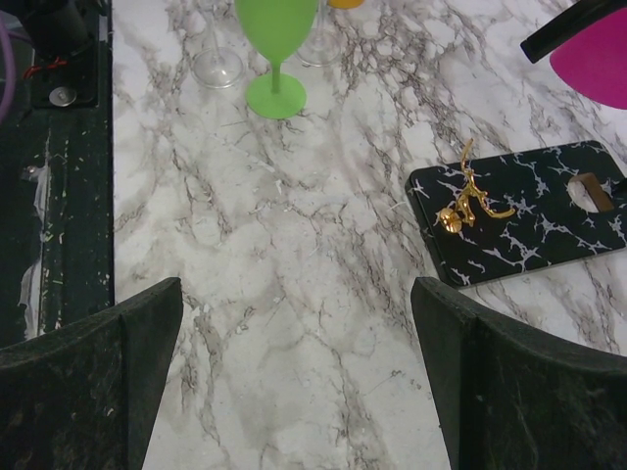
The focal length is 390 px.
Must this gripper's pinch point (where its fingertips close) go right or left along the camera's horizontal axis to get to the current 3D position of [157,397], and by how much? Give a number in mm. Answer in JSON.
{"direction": "left", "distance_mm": 44}

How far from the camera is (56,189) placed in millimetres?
406

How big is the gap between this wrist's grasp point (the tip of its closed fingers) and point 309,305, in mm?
235

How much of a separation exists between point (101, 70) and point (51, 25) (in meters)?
0.063

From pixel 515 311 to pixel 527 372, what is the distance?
0.365 metres

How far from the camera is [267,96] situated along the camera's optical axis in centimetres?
47.8

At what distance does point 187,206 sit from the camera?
41.2cm

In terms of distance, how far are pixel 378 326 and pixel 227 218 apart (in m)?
0.190

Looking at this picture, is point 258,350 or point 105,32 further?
point 105,32

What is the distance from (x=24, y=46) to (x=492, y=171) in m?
0.598

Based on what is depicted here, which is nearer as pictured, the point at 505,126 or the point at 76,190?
the point at 76,190

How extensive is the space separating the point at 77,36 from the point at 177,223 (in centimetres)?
27.6

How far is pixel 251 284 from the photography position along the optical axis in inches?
15.06

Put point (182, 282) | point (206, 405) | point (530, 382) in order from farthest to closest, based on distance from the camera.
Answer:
1. point (182, 282)
2. point (206, 405)
3. point (530, 382)

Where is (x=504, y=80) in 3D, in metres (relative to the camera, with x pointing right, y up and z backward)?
(0.262, 0.217, -0.530)

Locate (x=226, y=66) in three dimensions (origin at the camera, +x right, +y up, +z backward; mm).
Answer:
(-114, 220, -494)

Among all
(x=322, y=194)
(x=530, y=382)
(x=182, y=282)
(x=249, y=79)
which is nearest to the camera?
(x=530, y=382)

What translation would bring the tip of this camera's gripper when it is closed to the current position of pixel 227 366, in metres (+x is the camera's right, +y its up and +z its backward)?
(-0.073, -0.100, -0.200)

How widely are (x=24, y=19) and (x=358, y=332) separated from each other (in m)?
0.496

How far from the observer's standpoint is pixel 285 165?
1.451 feet

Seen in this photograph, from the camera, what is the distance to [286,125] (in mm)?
465

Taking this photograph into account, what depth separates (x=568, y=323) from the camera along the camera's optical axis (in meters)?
0.393

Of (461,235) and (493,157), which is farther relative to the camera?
(493,157)

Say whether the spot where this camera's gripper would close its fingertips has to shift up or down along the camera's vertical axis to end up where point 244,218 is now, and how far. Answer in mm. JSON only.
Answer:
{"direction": "up", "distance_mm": 37}

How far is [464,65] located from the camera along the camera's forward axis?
536 mm

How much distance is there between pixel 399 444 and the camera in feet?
1.099

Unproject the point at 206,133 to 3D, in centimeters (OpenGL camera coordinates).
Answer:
(-12.8, 12.1, -45.1)
